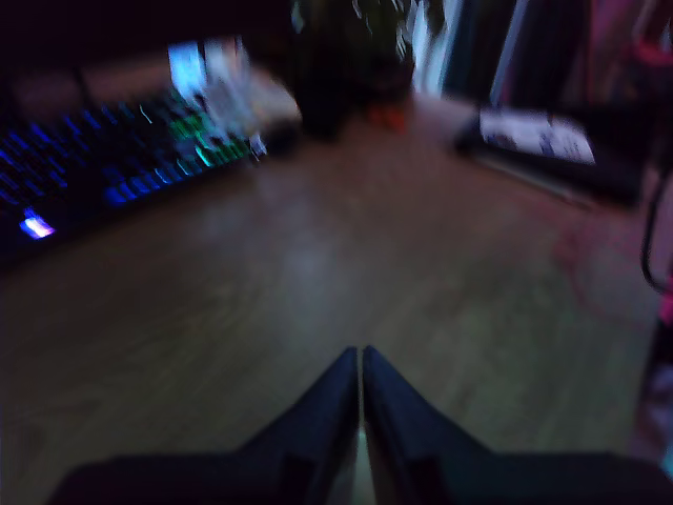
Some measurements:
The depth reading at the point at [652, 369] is thirty-five centimetres.
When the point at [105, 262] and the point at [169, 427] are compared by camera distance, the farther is the point at [105, 262].
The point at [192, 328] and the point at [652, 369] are thirty-four centimetres apart.
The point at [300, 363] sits thirty-two centimetres from the camera.
